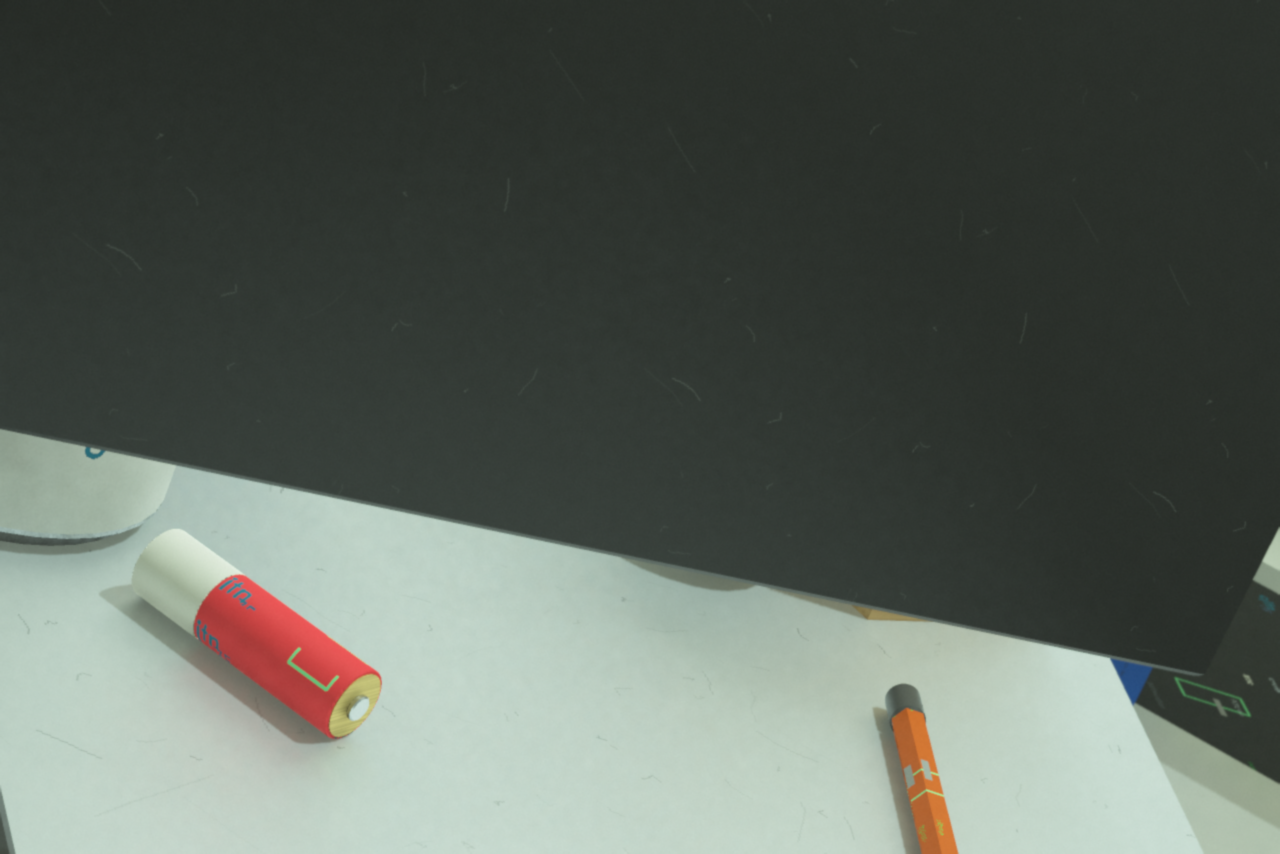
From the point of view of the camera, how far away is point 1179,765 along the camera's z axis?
242.5 centimetres

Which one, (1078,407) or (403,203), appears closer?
(403,203)

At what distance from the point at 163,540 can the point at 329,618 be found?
1.65 inches

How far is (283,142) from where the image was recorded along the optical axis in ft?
1.348

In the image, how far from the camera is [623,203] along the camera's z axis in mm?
431

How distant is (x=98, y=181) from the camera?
40.5 centimetres

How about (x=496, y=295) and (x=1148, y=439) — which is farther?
(x=1148, y=439)

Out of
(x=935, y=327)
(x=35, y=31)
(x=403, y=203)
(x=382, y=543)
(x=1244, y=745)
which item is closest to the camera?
(x=35, y=31)

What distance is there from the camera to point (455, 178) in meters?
0.421

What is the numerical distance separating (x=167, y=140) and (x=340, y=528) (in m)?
0.229

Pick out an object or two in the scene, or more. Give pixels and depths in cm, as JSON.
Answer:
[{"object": "battery", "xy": [257, 633], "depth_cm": 54.8}]

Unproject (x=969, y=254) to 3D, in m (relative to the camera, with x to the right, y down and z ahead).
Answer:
(0.048, -0.025, 0.452)

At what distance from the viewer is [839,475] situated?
18.23 inches

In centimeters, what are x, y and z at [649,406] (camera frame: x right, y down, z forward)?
(0.1, -0.3, 44.7)

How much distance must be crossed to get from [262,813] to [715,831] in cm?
9.5

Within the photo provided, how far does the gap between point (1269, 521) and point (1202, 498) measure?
0.046ft

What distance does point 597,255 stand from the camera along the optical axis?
433 millimetres

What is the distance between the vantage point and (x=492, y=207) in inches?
16.72
